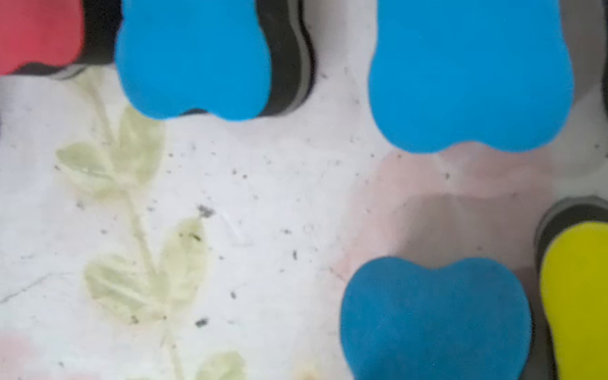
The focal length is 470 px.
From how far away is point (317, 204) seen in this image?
12.1 cm

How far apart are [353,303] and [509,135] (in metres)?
0.044

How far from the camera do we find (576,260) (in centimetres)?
7.9

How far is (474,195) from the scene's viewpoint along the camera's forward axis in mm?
103

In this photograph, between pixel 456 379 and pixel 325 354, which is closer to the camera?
pixel 456 379

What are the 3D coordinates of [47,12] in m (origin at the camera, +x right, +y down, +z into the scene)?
(-0.053, -0.037, 0.118)

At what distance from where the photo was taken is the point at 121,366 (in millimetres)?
156

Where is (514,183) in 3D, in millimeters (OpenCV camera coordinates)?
(48, -1, 99)

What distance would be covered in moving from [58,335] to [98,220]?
37 millimetres

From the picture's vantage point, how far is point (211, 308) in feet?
0.459

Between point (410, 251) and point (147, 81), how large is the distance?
68 mm

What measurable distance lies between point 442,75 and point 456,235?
40 millimetres

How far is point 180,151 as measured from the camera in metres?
0.135

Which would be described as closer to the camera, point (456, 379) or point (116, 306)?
point (456, 379)

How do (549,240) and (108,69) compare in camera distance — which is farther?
(108,69)

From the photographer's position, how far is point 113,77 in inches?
5.47

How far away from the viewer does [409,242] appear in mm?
112

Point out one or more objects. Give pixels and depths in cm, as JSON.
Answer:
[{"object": "blue eraser", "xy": [435, 340], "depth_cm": 8.7}]
